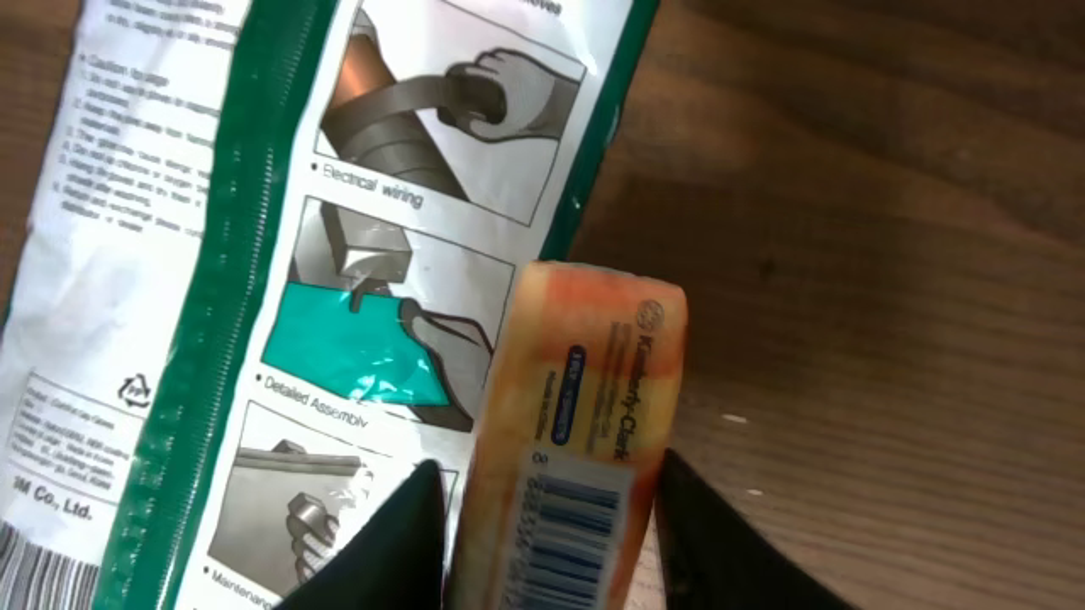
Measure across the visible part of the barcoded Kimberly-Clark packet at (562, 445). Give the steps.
Real size ≈ 2.7 cm
Edge pixels: (476, 428), (659, 466)
Size in pixels = √((659 - 476)² + (466 - 428)²) = 187 px
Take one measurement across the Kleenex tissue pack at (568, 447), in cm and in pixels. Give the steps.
Real size ≈ 2.7 cm
Edge pixels: (476, 428), (659, 466)
Size in pixels = √((659 - 476)² + (466 - 428)²) = 187 px
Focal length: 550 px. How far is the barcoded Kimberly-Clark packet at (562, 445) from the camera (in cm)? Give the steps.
Distance from the camera = focal length · real size / size in pixels = 550 · 2.7 / 187 = 7.9 cm
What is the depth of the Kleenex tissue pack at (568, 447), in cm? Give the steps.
Distance from the camera = focal length · real size / size in pixels = 550 · 2.7 / 187 = 7.9 cm
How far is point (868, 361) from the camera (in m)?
0.122
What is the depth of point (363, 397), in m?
0.118
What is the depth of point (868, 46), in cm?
12.0
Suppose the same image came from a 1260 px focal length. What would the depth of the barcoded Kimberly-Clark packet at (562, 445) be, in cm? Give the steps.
Distance from the camera = focal length · real size / size in pixels = 1260 · 2.7 / 187 = 18.2 cm
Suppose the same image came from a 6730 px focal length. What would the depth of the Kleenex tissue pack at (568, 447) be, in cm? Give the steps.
Distance from the camera = focal length · real size / size in pixels = 6730 · 2.7 / 187 = 97.2 cm
